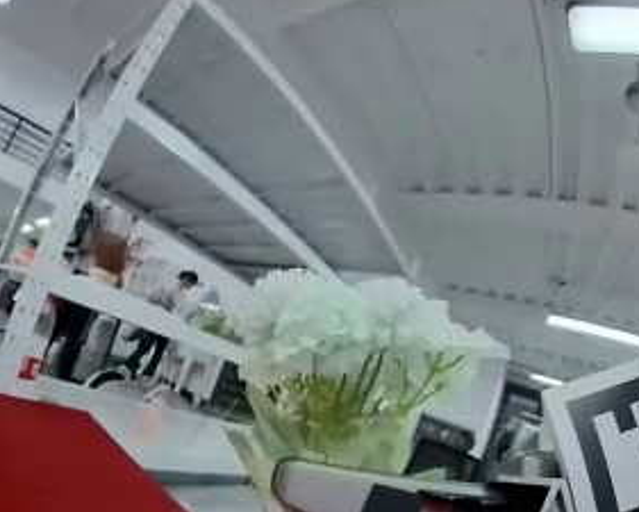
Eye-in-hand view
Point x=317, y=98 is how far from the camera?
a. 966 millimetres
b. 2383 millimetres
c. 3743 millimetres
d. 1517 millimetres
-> b
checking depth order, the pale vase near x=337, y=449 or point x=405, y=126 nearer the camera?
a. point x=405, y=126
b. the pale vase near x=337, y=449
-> b
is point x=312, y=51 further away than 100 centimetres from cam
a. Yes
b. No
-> a
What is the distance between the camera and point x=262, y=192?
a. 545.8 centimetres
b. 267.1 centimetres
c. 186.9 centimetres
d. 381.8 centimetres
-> c
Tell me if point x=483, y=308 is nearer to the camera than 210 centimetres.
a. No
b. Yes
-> a
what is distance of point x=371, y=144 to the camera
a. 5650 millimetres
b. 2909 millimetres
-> b
